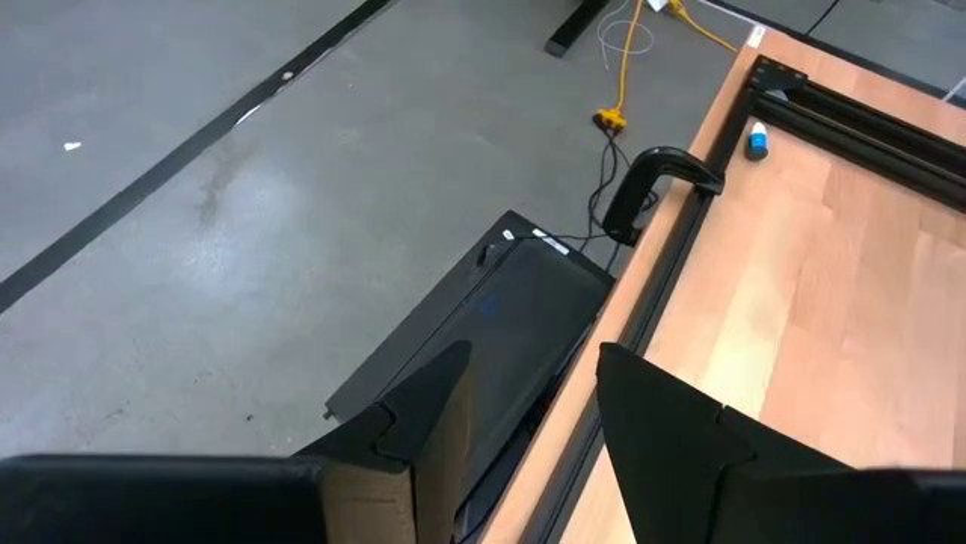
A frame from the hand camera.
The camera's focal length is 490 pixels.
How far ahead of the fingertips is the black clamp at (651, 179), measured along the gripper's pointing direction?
It's 37.6 centimeters.
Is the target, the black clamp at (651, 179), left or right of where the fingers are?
Hmm, right.
